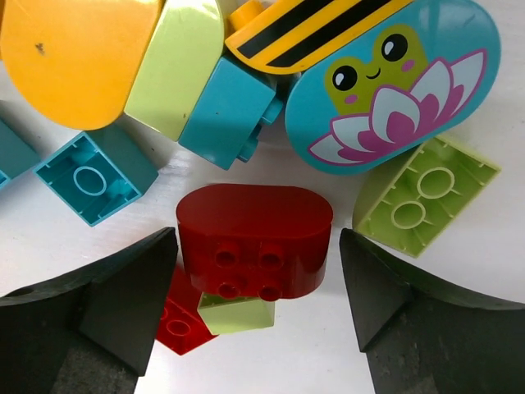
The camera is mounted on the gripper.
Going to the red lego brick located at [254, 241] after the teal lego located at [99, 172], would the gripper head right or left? right
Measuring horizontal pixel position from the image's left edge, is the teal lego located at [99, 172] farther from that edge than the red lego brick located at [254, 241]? no
